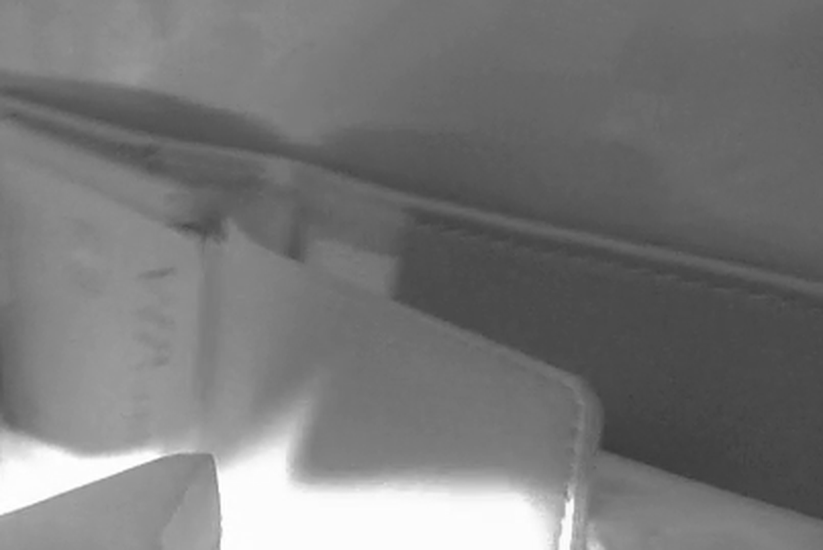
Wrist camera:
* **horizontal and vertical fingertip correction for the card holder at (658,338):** 3.3 centimetres right and 1.7 centimetres up.
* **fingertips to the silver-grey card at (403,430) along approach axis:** 1.2 centimetres.
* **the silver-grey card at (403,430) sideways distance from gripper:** 0.4 centimetres right.
